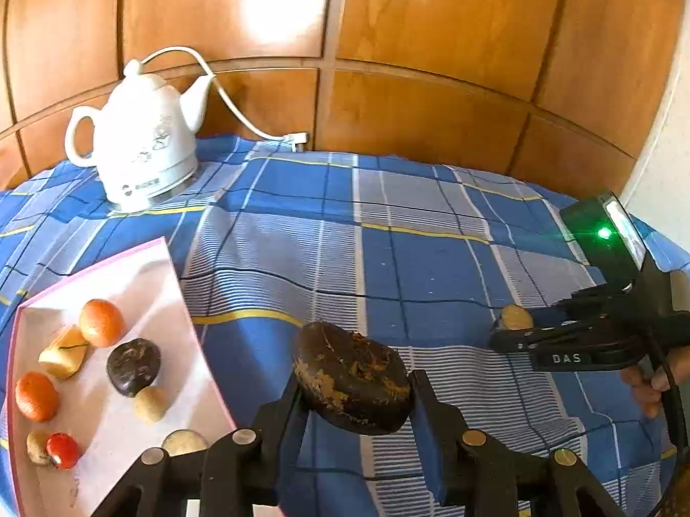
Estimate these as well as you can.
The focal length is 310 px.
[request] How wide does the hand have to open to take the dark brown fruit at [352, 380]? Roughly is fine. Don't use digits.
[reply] four centimetres
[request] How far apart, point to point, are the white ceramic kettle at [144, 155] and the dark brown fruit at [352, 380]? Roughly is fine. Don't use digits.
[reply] thirty-seven centimetres
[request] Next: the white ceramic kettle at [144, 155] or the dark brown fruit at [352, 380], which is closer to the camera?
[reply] the dark brown fruit
